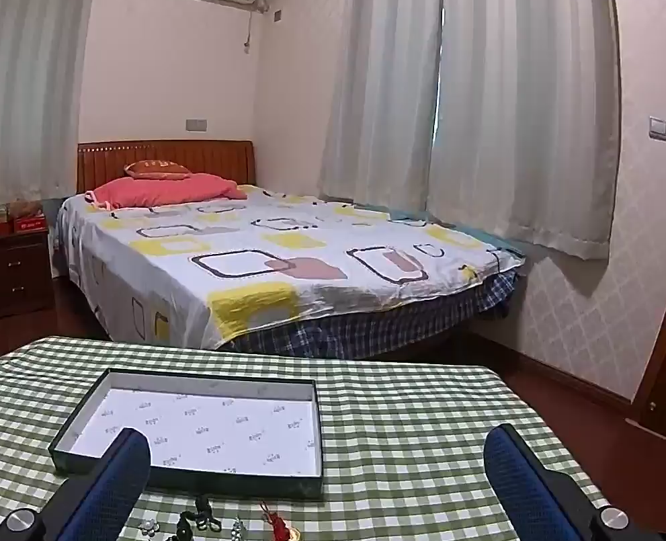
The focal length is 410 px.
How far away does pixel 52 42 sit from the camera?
179.5cm

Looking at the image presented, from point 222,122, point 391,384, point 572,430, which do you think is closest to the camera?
point 391,384

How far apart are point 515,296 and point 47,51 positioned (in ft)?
9.647

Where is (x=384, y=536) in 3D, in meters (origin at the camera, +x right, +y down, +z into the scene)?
(0.056, 0.268, 0.354)

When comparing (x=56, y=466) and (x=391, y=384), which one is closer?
(x=56, y=466)

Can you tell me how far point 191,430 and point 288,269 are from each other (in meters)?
0.573

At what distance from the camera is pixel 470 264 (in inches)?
58.81

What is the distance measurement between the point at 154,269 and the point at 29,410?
544 millimetres

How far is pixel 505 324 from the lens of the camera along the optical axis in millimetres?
1820

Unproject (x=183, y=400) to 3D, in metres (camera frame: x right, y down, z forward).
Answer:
(-0.222, 0.189, 0.560)

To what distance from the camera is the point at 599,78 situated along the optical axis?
126.1 cm

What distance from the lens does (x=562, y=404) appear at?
1510 mm

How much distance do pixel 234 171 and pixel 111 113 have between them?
41.38 inches

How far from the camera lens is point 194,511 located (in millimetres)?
362

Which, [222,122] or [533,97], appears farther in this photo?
[222,122]

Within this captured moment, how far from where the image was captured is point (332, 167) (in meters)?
2.428

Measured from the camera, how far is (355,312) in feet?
3.436

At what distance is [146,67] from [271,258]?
2.201 metres

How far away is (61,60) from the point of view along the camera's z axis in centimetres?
186.7

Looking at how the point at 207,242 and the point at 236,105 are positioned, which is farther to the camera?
the point at 236,105

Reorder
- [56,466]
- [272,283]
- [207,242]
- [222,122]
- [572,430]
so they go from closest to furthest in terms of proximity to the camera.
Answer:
[56,466], [272,283], [207,242], [572,430], [222,122]

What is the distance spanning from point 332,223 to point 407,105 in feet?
2.509

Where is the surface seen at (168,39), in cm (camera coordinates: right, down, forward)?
(-113.4, -167.7, 243.9)
